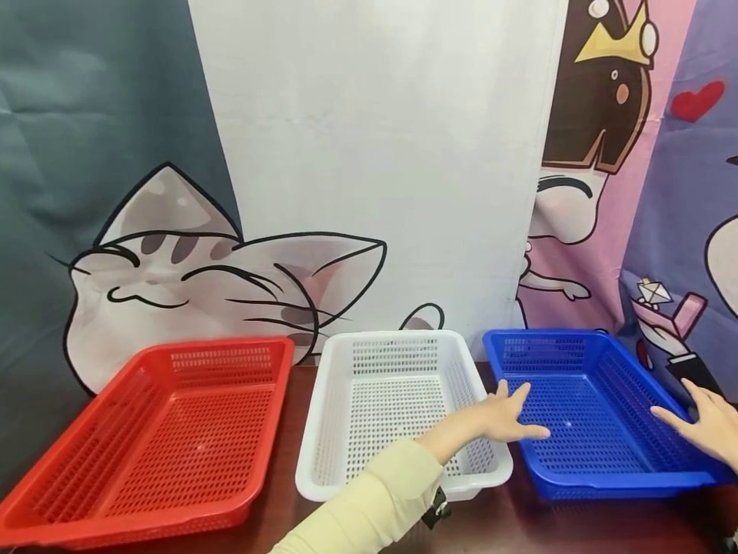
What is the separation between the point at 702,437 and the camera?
15.24 inches

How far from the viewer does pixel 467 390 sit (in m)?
0.590

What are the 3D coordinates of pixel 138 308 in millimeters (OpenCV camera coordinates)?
(-407, 62, 706)

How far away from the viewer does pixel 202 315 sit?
2.417 feet

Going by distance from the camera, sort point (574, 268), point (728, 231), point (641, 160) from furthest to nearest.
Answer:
point (574, 268), point (641, 160), point (728, 231)

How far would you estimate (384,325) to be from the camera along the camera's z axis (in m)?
0.736

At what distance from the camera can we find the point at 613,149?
0.539 metres

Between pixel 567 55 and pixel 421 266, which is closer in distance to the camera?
pixel 567 55

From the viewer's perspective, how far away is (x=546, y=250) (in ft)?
2.127

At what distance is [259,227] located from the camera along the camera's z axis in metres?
0.640

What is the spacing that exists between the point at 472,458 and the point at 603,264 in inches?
17.33

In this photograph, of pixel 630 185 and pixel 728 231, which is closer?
pixel 728 231

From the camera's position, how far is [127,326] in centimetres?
69.7

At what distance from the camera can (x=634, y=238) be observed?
1.946ft

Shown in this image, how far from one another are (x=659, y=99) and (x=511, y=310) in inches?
18.18

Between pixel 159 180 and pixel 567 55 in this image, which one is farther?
pixel 159 180

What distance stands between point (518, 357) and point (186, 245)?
66.8cm

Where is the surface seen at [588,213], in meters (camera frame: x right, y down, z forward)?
(0.368, -0.119, 0.559)

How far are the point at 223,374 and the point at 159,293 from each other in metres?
0.201

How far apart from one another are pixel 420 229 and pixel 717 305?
1.570 feet

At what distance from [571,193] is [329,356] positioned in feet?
1.699

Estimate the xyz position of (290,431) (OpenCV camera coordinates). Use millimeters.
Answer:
(-130, 290, 631)

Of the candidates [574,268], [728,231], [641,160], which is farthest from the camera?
[574,268]
